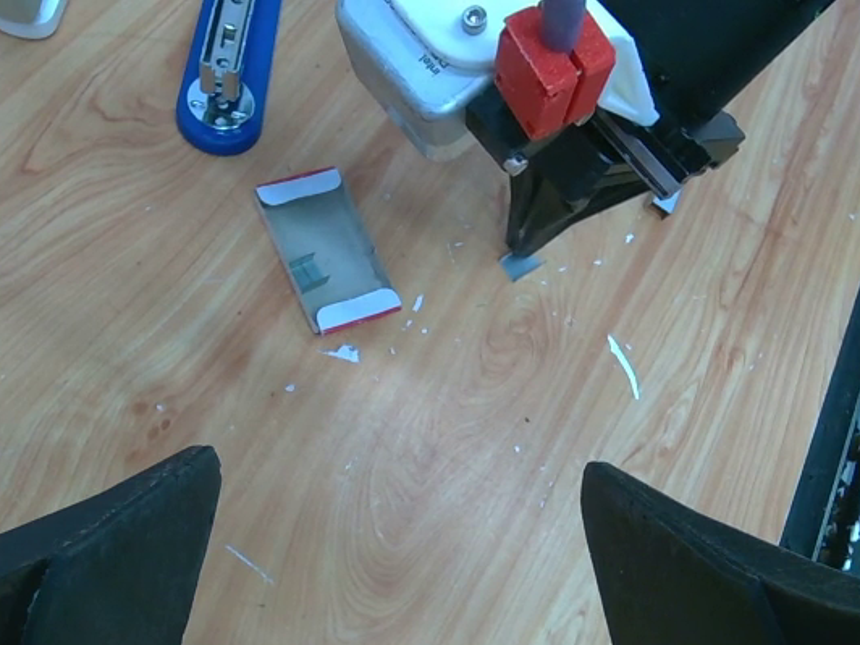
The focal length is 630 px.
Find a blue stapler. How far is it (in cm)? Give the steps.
Position in the image: (222, 97)
Opposite edges: (186, 65), (269, 79)
Apparent span = √((269 - 186)² + (79 - 65)²) = 84 px
Actual span ≈ 3.6 cm
Depth = focal length · actual span / apparent span = 630 · 3.6 / 84 = 27.0 cm
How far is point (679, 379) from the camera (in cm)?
31.4
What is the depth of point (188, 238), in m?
0.27
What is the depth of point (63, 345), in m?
0.24
